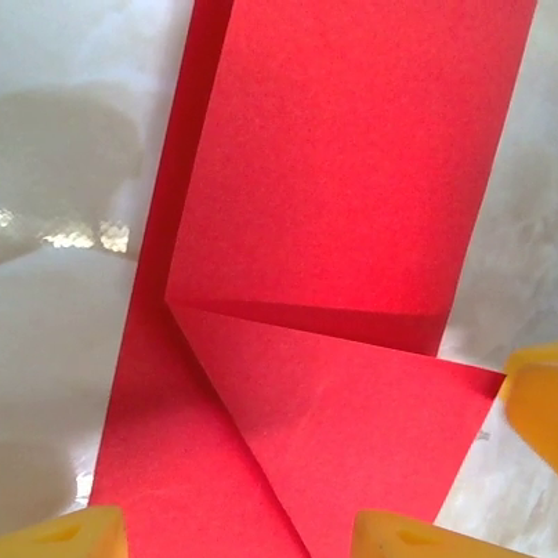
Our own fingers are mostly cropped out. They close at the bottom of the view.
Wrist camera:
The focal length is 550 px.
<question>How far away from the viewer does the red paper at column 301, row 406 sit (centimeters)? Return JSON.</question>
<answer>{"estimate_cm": 12.3}</answer>
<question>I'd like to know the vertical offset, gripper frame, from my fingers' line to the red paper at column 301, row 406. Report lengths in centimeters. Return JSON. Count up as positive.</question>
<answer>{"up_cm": 0.3}</answer>
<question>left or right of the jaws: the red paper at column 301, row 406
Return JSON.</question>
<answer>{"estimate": "right"}</answer>
